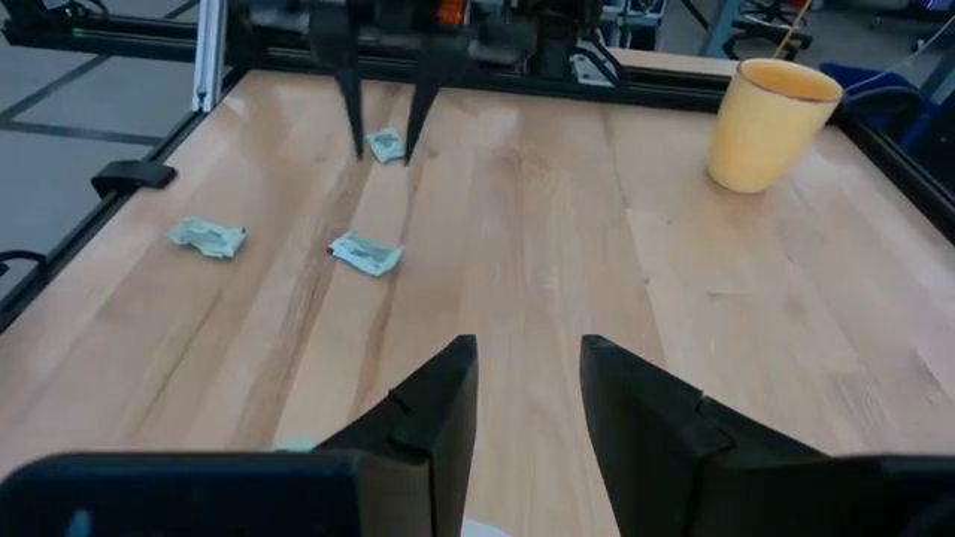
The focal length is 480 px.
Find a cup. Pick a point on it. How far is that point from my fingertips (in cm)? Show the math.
Where the fingertips would meet: pixel (527, 354), depth ≈ 10.9 cm
Cup: pixel (781, 99), depth ≈ 39.6 cm
Ahead = object depth - fingertip depth = 39.6 - 10.9 = 28.7 cm
Right of the fingertips ≈ 23.8 cm
Down from the fingertips ≈ -16.2 cm
Total distance = √(ahead² + right² + down²) = √(28.7² + 23.8² + (-16.2)²) = 40.7 cm
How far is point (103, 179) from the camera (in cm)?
39.9
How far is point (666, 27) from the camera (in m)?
2.979
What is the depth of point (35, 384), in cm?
28.3
